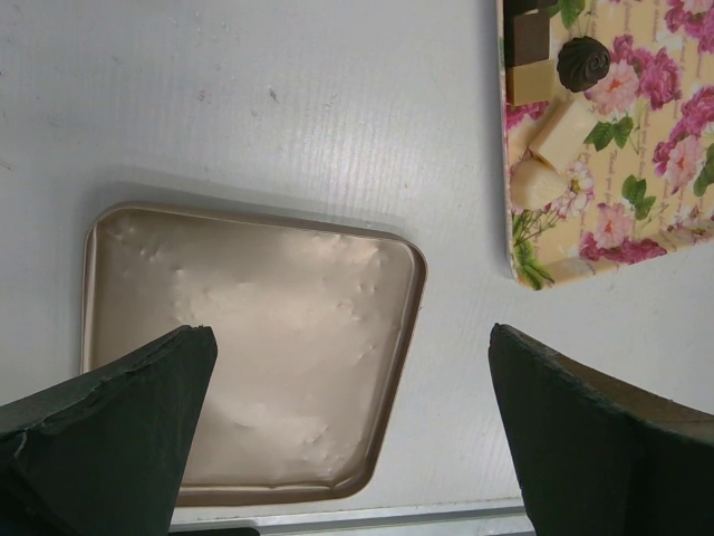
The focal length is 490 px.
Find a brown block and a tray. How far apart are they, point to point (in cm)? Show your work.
Brown block: pixel (531, 78), depth ≈ 25.9 cm
Tray: pixel (301, 289), depth ≈ 28.1 cm
Difference in the image plane ≈ 17.0 cm
Depth difference = 28.1 − 25.9 = 2.2 cm
Distance = √(difference in the image plane² + depth difference²) = √(17.0² + 2.2²) = 17.1 cm
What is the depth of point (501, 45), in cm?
25.3
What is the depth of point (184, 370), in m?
0.128
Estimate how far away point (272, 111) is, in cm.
24.6
